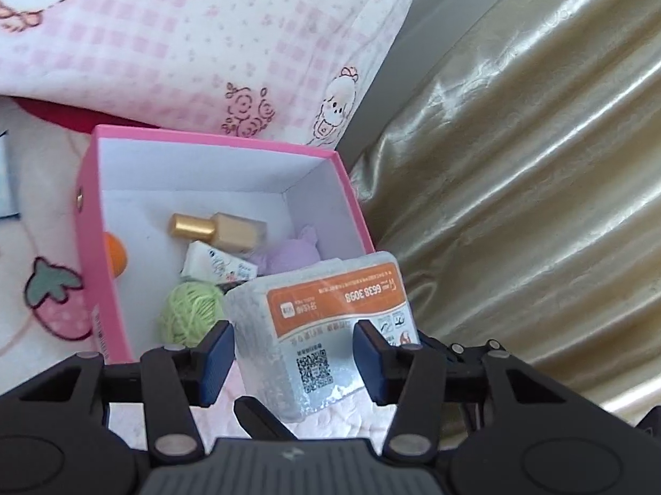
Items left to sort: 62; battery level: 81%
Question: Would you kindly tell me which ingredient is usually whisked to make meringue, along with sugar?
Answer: Egg whites

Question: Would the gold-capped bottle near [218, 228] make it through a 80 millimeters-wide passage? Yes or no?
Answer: Yes

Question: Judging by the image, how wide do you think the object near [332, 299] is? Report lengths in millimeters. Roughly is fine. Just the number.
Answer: 17

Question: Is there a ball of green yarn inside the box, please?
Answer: Yes, there is a ball of light green yarn in the box.

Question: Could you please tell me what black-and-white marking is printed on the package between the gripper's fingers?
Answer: A QR code

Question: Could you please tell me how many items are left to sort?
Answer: 62 items

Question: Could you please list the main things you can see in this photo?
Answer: There is an open box holding a ball of yarn, a small bottle and other little items, along with a labelled package, patterned fabric, a shiny curtain and a black gripper.

